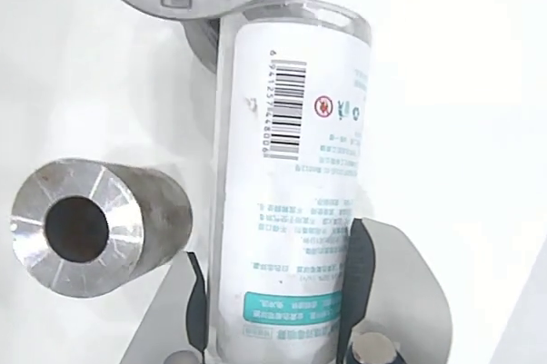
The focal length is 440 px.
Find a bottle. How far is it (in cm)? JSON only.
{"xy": [290, 185], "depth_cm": 9.6}
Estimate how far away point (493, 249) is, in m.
0.162
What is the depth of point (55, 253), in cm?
11.8
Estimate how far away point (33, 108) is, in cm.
16.0
